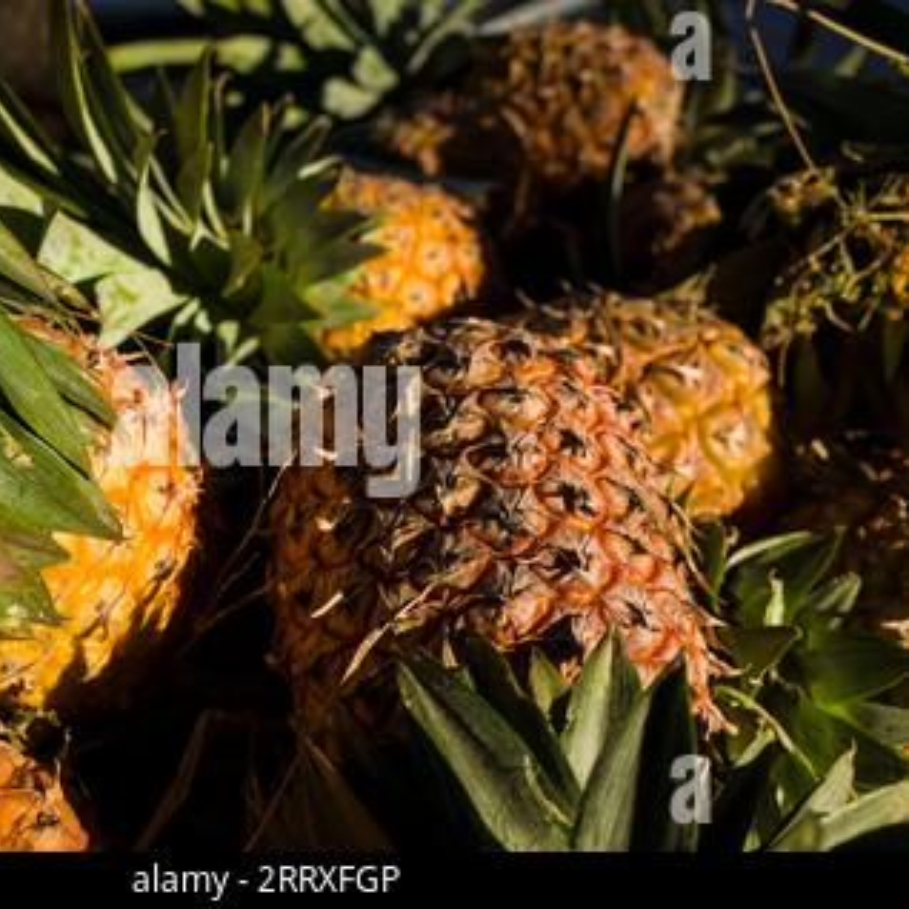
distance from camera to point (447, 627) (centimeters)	53
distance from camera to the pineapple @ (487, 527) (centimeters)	55
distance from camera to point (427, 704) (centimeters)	48
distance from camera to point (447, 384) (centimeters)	59
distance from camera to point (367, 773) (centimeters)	50
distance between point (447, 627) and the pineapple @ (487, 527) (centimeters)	3
